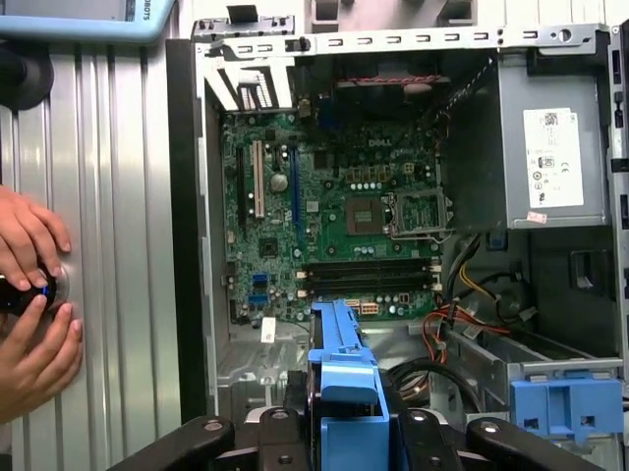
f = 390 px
The distance from the camera to pixel (x=419, y=423) comes out to 106 millimetres.
The distance between the lens and pixel (x=612, y=380) is 293 millimetres.
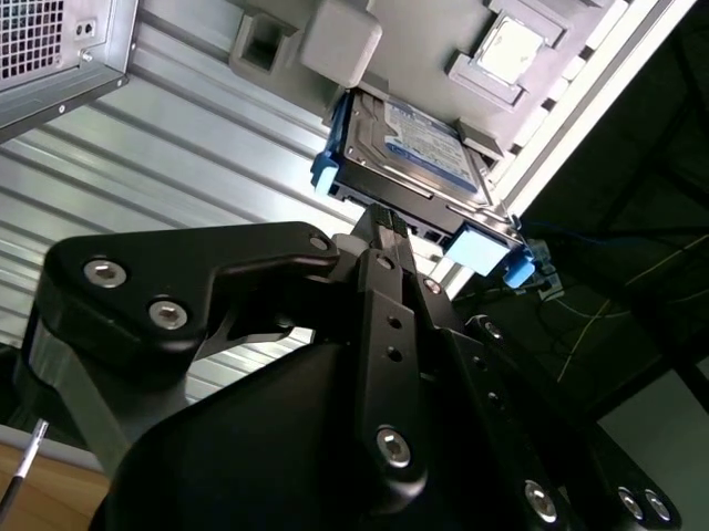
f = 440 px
The distance from the camera to pixel (x=47, y=87) comes out to 255 millimetres.
The distance between the lens and pixel (x=360, y=96) is 279 millimetres.
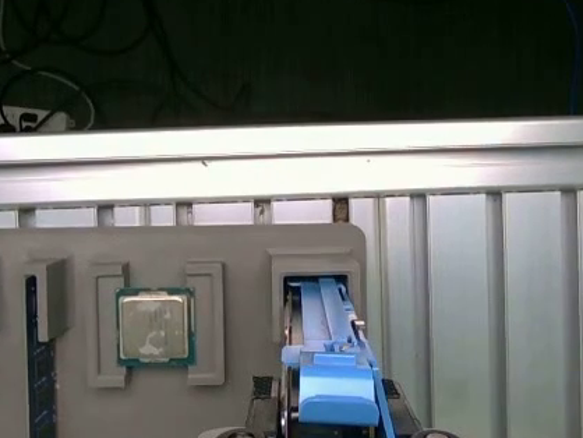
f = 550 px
The distance from the camera to pixel (x=405, y=80) comes out to 1099 millimetres.
The distance between the lens and pixel (x=29, y=179) is 280 millimetres.
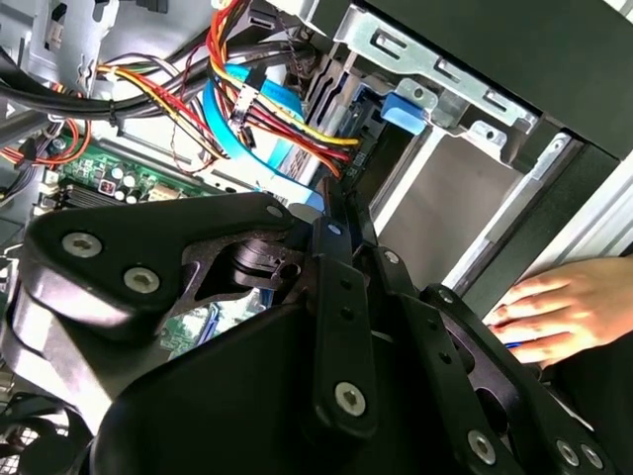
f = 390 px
The distance from the camera to pixel (x=539, y=116) comes out to 144 millimetres.
The distance between the lens and pixel (x=607, y=239) is 387 millimetres.
